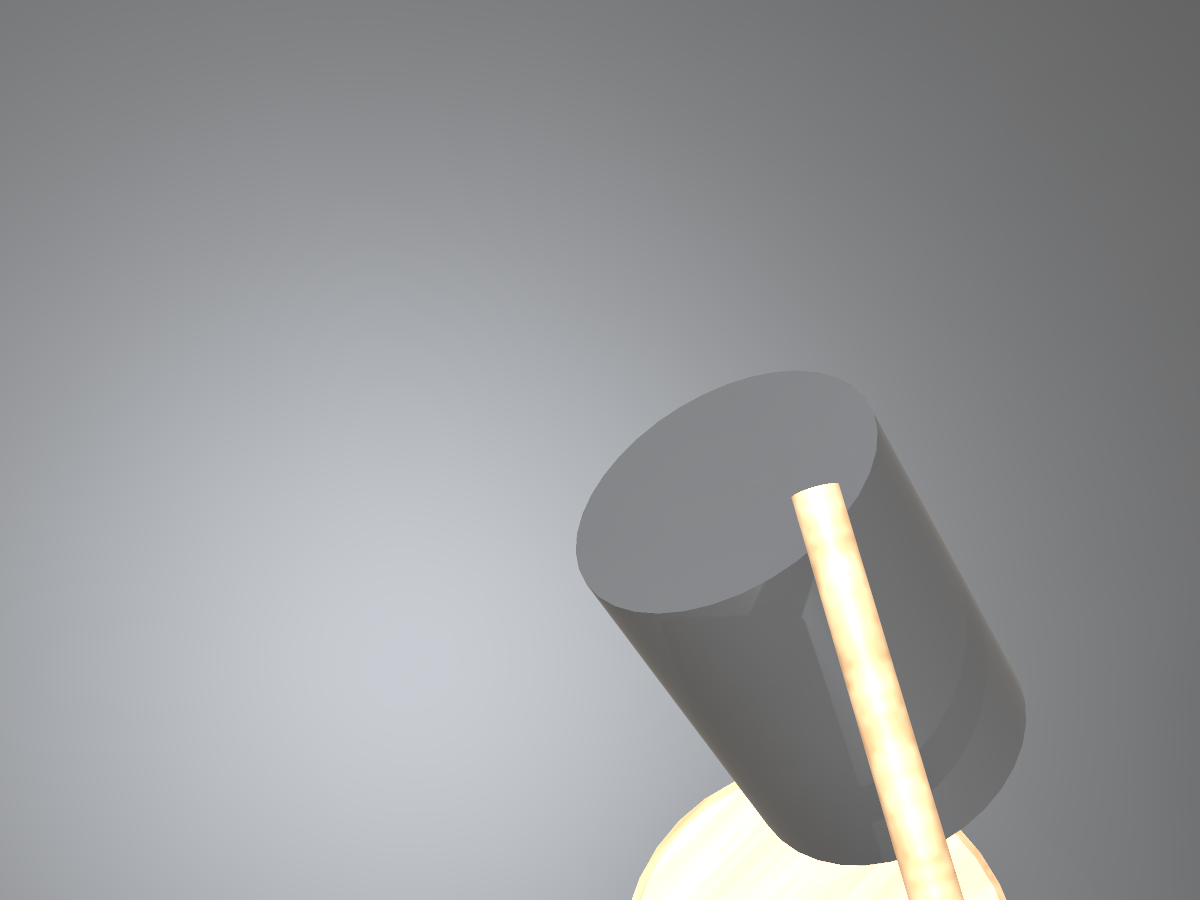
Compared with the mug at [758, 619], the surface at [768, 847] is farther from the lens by 186 millimeters.
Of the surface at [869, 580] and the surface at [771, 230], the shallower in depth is the surface at [869, 580].
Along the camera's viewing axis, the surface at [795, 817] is 342 millimeters out.
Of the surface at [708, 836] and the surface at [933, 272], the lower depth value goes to the surface at [708, 836].
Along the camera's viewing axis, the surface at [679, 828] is 486 millimeters out.
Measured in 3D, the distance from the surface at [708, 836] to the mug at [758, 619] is 211 millimeters.
